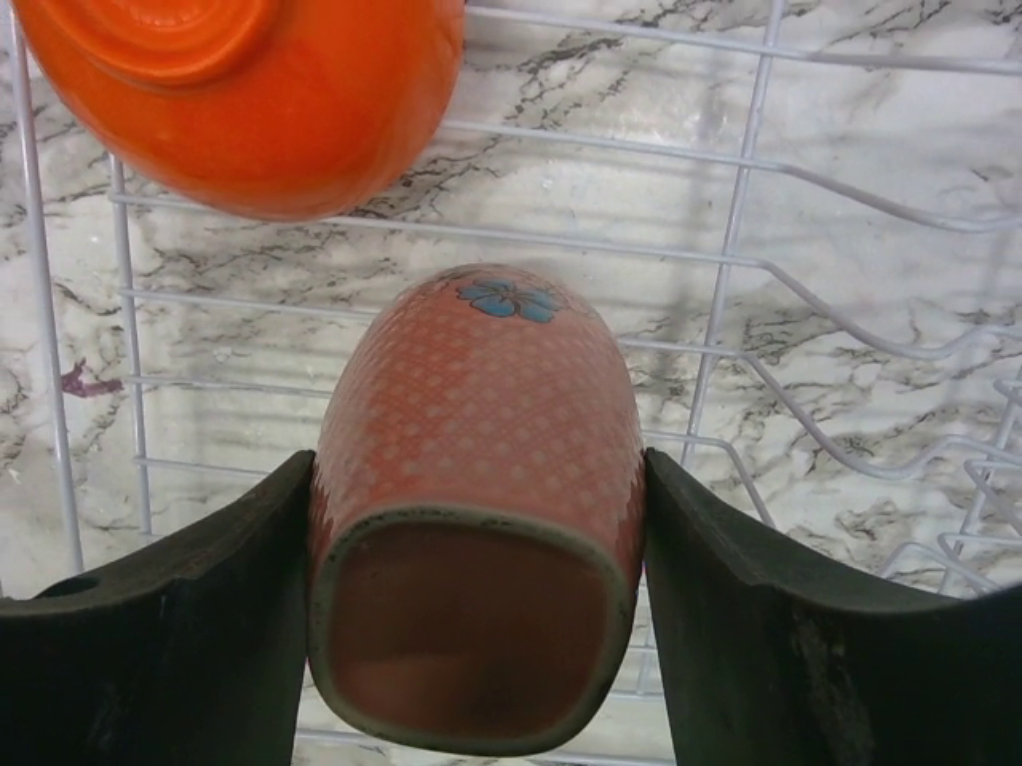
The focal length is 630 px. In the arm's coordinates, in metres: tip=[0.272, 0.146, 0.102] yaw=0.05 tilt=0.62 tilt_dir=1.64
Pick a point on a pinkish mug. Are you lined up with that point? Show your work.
Pinkish mug: pixel (479, 465)
Spot straight below the gripper: (489, 469)
Error right in the picture: about 0.002 m
Error up in the picture: about 0.019 m
Picture right, in the arm's axes = (cos(yaw), sin(yaw)) = (cos(0.05), sin(0.05)) = (0.999, 0.050)
Picture up, in the arm's axes = (-sin(yaw), cos(yaw)) = (-0.050, 0.999)
Move = error right * picture right + error up * picture up = 0.002 * (0.999, 0.050) + 0.019 * (-0.050, 0.999) = (0.001, 0.019) m
Goal = tip + move = (0.272, 0.146) + (0.001, 0.019) = (0.273, 0.165) m
Length of the move = sqrt(0.001^2 + 0.019^2) = 0.019 m
Lined up (within 0.02 m)? 0.019 < 0.02, so yes
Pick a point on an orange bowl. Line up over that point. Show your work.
Orange bowl: pixel (256, 82)
Spot straight below the gripper: (489, 469)
Error right in the picture: about -0.048 m
Error up in the picture: about 0.086 m
Picture right, in the arm's axes = (cos(yaw), sin(yaw)) = (cos(0.05), sin(0.05)) = (0.999, 0.050)
Picture up, in the arm's axes = (-sin(yaw), cos(yaw)) = (-0.050, 0.999)
Move = error right * picture right + error up * picture up = -0.048 * (0.999, 0.050) + 0.086 * (-0.050, 0.999) = (-0.052, 0.084) m
Goal = tip + move = (0.272, 0.146) + (-0.052, 0.084) = (0.220, 0.230) m
Length of the move = sqrt((-0.052)^2 + 0.084^2) = 0.099 m
Lined up to begin with (within 0.02 m)? 0.099 >= 0.02, so no
